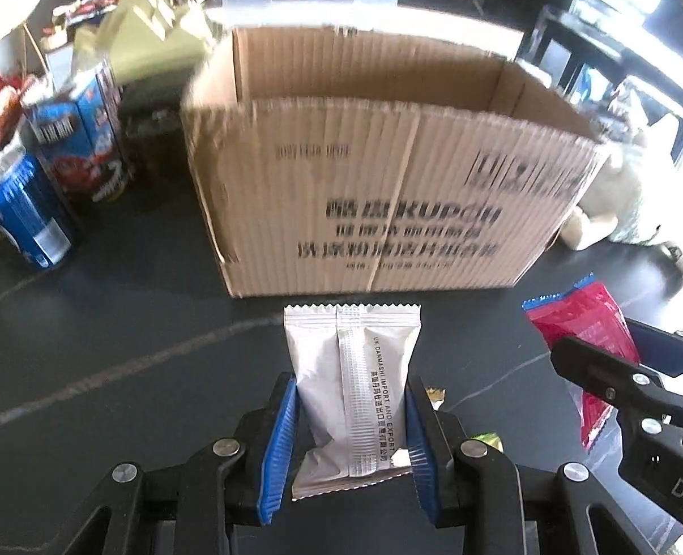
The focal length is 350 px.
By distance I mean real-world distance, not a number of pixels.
The spot at (x=150, y=488) and the spot at (x=253, y=379) sit about 158 mm from each other.
The spot at (x=171, y=399) and the spot at (x=626, y=442) sit about 244 mm from each other.
The spot at (x=609, y=462) and the spot at (x=191, y=51) sit about 567 mm from each other.
Seen from the camera, of the spot at (x=598, y=217) and the spot at (x=609, y=462) the further one is the spot at (x=598, y=217).
